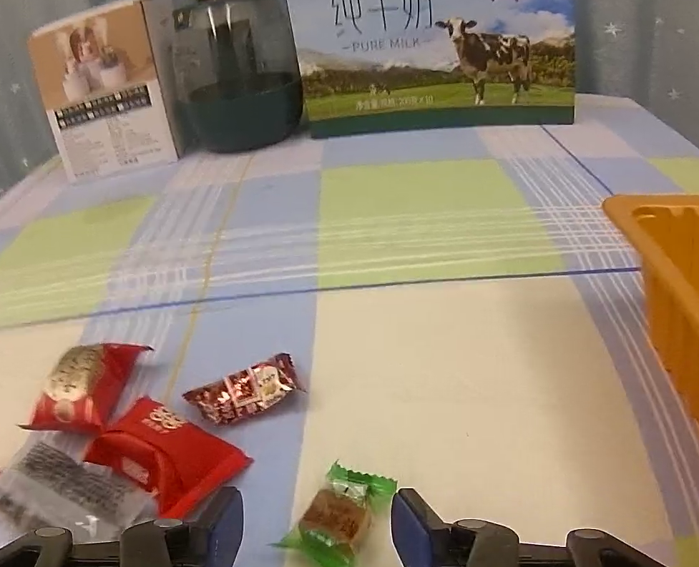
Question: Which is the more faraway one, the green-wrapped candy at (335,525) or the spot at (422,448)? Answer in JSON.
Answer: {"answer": "spot at (422,448)"}

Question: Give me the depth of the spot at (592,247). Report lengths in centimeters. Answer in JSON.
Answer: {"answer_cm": 31.2}

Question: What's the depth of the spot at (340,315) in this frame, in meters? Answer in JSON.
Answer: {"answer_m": 0.281}

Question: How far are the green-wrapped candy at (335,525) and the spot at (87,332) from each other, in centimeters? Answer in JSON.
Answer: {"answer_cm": 21.2}

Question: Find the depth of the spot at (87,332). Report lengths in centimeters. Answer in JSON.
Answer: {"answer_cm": 29.8}

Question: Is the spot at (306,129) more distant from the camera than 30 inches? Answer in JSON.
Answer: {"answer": false}

